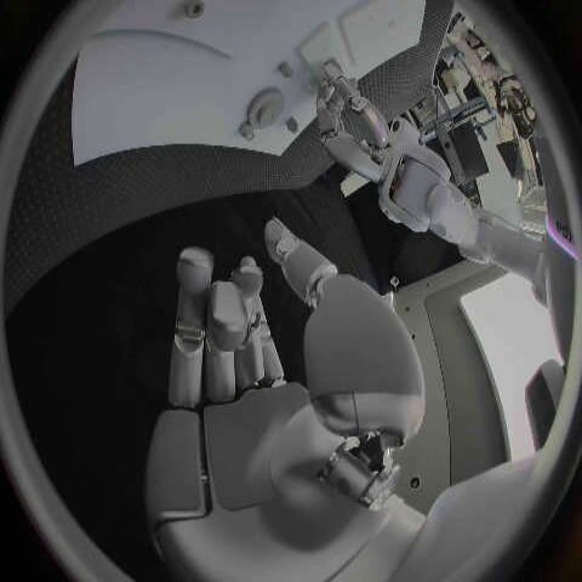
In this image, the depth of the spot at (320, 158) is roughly 52 cm.
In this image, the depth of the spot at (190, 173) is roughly 22 cm.
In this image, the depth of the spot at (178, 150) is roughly 16 cm.
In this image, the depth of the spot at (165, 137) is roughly 13 cm.
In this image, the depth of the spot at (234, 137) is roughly 21 cm.
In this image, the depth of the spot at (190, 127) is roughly 14 cm.
